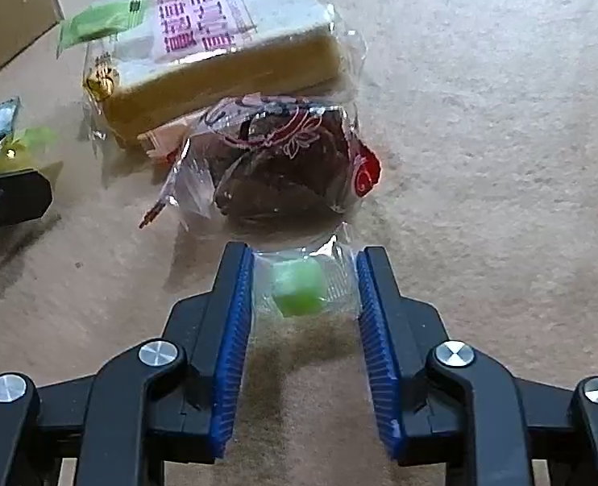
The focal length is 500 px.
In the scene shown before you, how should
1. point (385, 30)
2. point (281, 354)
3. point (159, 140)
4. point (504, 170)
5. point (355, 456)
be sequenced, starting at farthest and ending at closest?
point (385, 30), point (159, 140), point (504, 170), point (281, 354), point (355, 456)

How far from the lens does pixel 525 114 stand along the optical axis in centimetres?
17.4

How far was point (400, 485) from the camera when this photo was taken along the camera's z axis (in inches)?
4.01

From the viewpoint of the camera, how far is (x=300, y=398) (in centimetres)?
12.1

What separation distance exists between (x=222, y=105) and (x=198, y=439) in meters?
0.110

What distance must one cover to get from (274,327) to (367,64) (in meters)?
0.136

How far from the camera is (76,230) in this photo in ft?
0.572

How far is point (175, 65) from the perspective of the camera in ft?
0.604

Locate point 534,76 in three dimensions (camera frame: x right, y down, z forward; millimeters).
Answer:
(102, -67, 187)

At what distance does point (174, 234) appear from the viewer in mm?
165

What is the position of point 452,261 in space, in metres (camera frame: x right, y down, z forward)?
(0.044, 0.006, 0.139)

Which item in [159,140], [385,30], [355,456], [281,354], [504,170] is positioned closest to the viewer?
[355,456]

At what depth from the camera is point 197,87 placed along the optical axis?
0.623 ft

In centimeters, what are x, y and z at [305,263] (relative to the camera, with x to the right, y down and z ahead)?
(0.2, 0.5, 12.8)

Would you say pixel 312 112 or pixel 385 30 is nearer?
pixel 312 112

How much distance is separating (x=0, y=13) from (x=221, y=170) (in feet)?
0.875

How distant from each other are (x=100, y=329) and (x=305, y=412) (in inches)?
2.69

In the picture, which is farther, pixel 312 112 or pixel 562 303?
pixel 312 112

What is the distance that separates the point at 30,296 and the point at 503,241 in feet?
0.511

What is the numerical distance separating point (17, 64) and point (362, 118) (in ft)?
0.852

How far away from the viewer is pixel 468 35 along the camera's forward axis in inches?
8.48

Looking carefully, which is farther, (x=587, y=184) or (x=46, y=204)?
(x=46, y=204)

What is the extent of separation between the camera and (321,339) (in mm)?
131
